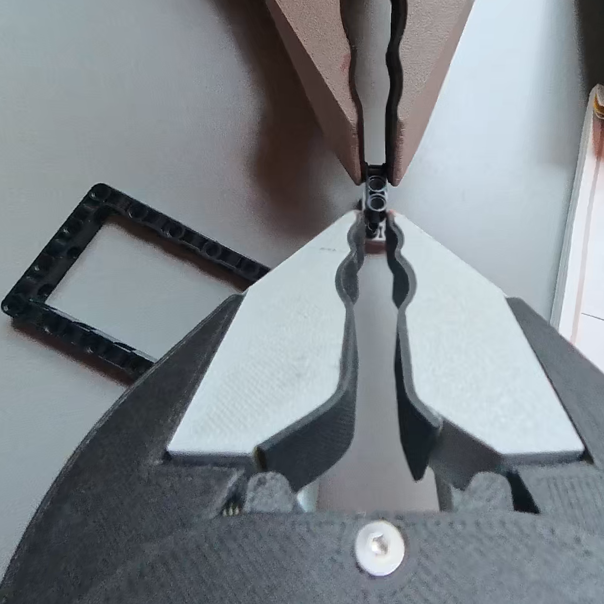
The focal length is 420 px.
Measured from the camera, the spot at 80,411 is 17.0 centimetres away.
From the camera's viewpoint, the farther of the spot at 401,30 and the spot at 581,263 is the spot at 581,263.
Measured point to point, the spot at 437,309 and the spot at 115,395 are 12.8 centimetres apart.
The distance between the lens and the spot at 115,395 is 17.1 centimetres.
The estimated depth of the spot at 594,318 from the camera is 16.1 centimetres.
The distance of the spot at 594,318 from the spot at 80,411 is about 20.1 centimetres.
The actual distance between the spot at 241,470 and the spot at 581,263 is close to 16.7 centimetres.
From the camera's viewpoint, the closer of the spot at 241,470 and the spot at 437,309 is the spot at 241,470.
